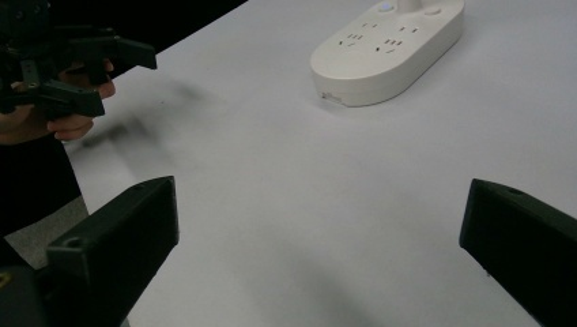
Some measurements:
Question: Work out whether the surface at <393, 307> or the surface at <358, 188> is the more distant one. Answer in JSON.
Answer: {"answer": "surface at <358, 188>"}

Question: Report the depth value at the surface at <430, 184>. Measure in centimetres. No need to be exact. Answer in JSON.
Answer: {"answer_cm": 19}

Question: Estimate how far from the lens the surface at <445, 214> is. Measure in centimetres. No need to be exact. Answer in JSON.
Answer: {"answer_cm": 18}

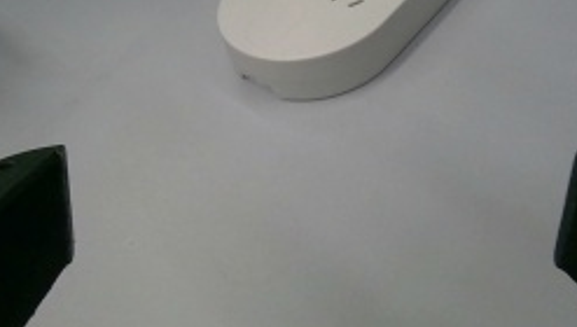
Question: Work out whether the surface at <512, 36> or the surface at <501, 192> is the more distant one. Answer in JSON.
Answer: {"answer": "surface at <512, 36>"}

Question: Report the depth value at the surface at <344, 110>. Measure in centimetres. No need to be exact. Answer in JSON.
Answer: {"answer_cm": 25}

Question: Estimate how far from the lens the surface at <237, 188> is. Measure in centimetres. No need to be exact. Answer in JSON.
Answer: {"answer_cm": 24}

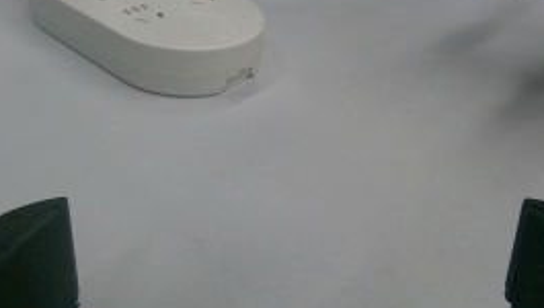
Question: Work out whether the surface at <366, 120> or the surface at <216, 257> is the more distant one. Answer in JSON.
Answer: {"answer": "surface at <366, 120>"}

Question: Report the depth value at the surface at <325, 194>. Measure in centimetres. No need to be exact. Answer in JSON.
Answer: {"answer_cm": 21}

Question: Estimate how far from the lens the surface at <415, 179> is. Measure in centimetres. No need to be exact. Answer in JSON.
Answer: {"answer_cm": 23}

